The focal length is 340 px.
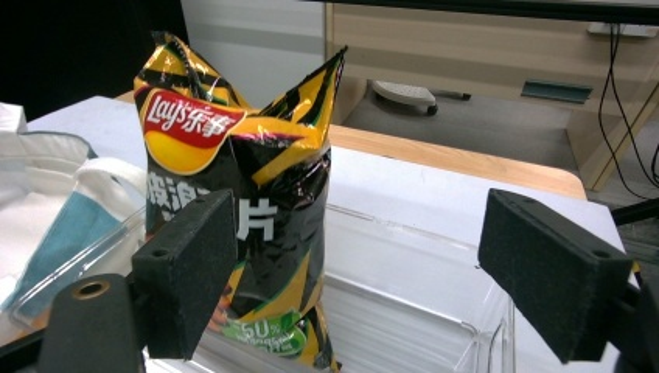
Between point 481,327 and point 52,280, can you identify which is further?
point 481,327

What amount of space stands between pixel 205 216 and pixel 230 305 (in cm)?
11.8

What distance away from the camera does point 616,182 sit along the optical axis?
1314mm

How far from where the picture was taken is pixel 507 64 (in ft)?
4.026

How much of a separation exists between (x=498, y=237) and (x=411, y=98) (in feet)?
6.072

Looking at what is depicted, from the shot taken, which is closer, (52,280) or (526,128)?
(52,280)

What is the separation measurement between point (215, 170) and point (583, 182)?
165.2 centimetres

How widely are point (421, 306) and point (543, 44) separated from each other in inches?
48.84

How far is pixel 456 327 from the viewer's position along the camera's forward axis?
25.6 cm

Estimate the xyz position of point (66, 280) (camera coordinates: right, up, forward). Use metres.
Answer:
(-0.165, -0.059, 0.211)

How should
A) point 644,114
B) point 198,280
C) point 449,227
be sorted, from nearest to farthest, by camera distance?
point 198,280, point 449,227, point 644,114

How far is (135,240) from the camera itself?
10.47 inches

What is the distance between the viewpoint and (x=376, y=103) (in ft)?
6.559

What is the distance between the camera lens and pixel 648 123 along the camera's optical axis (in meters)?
1.172

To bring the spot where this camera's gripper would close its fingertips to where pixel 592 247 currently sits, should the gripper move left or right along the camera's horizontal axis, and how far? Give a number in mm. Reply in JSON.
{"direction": "right", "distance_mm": 42}

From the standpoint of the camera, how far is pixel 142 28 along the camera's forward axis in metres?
1.364

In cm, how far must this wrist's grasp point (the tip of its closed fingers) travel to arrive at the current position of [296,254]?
7.2

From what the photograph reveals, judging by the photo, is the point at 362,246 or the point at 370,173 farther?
the point at 370,173

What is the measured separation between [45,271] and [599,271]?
26.7cm

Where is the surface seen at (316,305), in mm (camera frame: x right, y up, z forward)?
(-7, -71, 202)

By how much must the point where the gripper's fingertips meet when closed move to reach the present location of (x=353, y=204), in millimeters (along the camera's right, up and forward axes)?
(18, -13, 257)

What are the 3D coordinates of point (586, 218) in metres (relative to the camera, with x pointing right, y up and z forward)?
(0.271, -0.034, 0.352)

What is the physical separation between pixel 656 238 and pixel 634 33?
67.6 centimetres

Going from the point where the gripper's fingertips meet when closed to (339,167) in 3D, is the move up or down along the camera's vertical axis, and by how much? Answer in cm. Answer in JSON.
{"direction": "up", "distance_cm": 3.1}

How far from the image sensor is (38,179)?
361mm

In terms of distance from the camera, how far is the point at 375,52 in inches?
54.99

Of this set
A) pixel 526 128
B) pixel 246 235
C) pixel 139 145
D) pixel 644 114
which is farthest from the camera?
pixel 526 128
